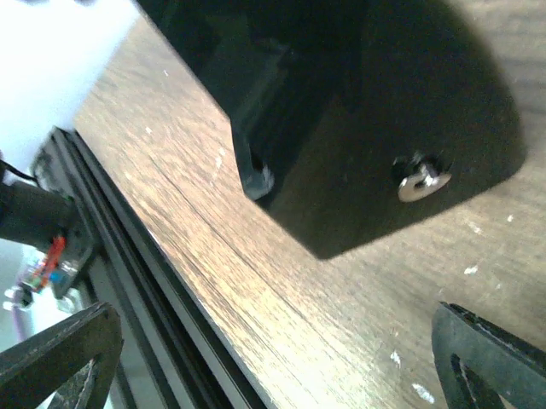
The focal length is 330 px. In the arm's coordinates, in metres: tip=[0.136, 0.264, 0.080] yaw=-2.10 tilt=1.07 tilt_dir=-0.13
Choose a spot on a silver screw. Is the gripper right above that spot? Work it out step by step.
Silver screw: at (418, 179)
Going straight down, the gripper lands at: (370, 346)
Offset right in the picture ≈ 0.040 m
Offset up in the picture ≈ 0.052 m
Picture right, in the arm's axes = (cos(yaw), sin(yaw)) = (cos(-2.10), sin(-2.10)) = (-0.505, -0.863)
Picture up, in the arm's axes = (-sin(yaw), cos(yaw)) = (0.863, -0.505)
Move = offset right · picture right + offset up · picture up = 0.040 · (-0.505, -0.863) + 0.052 · (0.863, -0.505) = (0.025, -0.061) m
Target = tip + move = (0.136, 0.264) + (0.025, -0.061) = (0.161, 0.203) m
Length of the move = √(0.025² + (-0.061)²) = 0.066 m
Lined up (within 0.02 m)? 0.066 ≥ 0.02, so no
